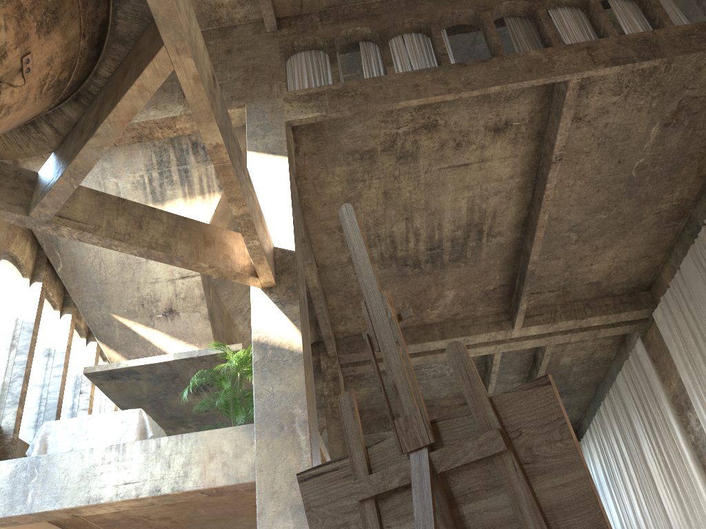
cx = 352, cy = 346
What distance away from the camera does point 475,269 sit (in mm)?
13915

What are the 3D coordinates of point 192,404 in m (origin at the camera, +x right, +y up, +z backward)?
(-2.97, -1.08, -11.17)

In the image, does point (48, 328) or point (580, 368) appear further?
point (48, 328)

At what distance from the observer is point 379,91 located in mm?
9348

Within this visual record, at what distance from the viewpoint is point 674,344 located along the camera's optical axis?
1426cm

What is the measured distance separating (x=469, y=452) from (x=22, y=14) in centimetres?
470

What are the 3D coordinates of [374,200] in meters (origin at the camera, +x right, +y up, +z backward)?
(0.42, 2.82, -11.67)

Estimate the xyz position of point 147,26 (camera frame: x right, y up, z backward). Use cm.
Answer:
(-181, 282, -534)

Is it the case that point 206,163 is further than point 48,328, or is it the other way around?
point 48,328

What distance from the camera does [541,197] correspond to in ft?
37.5

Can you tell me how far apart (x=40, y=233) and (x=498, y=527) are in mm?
10737

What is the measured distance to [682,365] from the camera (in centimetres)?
1408

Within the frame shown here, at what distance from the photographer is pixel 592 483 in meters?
1.16

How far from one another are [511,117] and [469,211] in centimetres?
227

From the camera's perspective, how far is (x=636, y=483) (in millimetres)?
17772

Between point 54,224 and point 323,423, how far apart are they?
526 inches

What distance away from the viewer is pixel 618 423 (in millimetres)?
18456

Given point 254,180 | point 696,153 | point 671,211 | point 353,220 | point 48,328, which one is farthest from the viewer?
point 48,328

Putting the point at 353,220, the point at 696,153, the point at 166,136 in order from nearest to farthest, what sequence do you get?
the point at 353,220 → the point at 166,136 → the point at 696,153

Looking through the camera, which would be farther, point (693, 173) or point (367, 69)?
point (693, 173)

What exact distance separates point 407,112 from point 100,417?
674 centimetres

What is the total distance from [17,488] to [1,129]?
13.8 feet

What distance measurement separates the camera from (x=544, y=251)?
13.6 meters
